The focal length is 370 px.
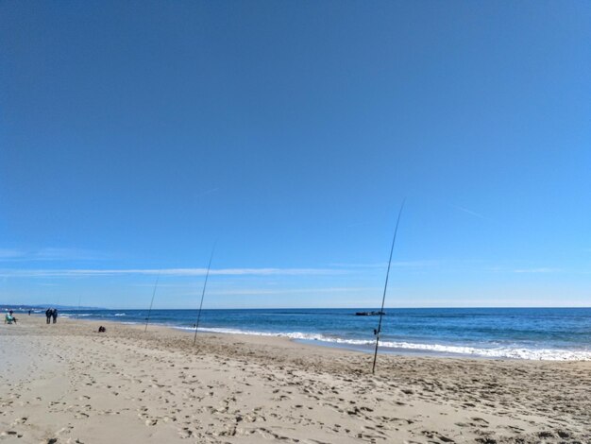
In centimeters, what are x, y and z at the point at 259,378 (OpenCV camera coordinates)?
(-87, 375, 895)

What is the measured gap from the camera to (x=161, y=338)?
78.3 feet

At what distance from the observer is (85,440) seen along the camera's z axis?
476 cm

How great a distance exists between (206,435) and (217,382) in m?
3.45

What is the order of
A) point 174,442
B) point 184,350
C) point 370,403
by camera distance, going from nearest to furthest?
1. point 174,442
2. point 370,403
3. point 184,350

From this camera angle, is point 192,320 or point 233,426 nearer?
point 233,426

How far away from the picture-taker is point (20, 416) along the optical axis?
18.5ft

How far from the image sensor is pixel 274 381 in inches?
339

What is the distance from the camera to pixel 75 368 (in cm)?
960

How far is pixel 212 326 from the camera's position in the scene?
46156 mm

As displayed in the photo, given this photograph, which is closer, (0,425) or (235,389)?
(0,425)

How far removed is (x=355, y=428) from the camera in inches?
220

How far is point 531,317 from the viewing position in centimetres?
6688

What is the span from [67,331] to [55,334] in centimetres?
535

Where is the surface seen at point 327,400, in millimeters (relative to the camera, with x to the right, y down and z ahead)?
(600, 3376, 7074)

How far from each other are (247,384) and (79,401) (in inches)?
126

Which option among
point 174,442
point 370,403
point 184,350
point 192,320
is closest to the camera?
point 174,442

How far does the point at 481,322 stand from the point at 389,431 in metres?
57.0

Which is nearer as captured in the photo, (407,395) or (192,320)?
(407,395)

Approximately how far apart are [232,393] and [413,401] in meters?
3.63

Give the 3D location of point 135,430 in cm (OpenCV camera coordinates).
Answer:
(-223, 290, 520)

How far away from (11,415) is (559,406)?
10.2 metres

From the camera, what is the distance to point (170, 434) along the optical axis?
5.06 m
